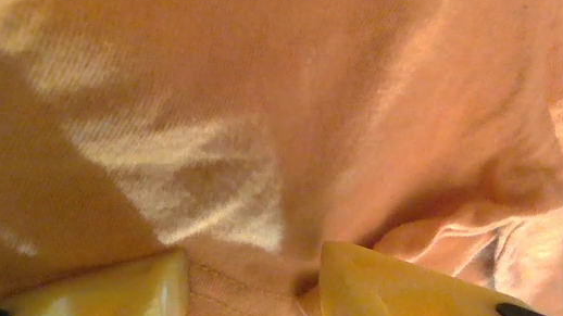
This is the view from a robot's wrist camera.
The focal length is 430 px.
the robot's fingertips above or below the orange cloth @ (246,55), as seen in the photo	below
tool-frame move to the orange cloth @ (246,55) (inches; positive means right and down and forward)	[0.0, -1.9, -0.1]
